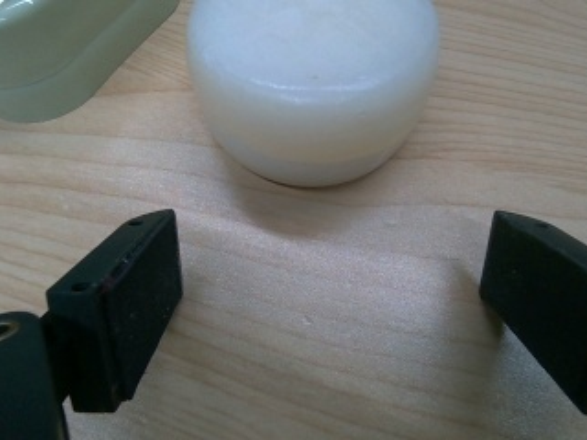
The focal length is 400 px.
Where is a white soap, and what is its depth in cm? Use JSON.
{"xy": [314, 83], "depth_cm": 8.7}
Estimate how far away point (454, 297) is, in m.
0.10
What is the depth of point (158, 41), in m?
0.14
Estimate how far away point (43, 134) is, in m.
0.12
